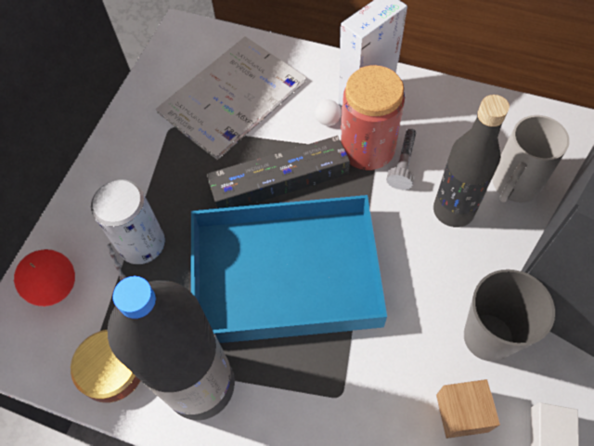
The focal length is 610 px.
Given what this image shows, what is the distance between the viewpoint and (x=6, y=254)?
1078 millimetres

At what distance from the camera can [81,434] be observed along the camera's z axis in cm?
150.6

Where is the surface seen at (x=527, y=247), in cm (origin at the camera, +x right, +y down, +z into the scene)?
(31.7, 3.4, 83.6)

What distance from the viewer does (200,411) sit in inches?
27.55

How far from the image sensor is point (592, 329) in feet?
2.348

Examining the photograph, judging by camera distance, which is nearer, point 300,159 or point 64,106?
point 300,159

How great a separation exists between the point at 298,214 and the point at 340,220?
0.060 m

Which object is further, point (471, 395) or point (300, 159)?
point (300, 159)

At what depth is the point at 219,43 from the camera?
3.385ft

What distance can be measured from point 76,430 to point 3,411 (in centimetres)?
20.1

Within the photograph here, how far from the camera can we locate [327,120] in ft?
3.007

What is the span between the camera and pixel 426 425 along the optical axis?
2.403 ft

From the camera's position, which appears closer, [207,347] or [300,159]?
[207,347]

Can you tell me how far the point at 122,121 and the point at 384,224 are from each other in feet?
1.450

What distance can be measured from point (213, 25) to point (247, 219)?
0.395 meters

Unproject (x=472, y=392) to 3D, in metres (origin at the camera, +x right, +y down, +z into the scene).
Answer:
(0.201, 0.194, 0.698)

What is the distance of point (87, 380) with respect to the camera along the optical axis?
73.5cm
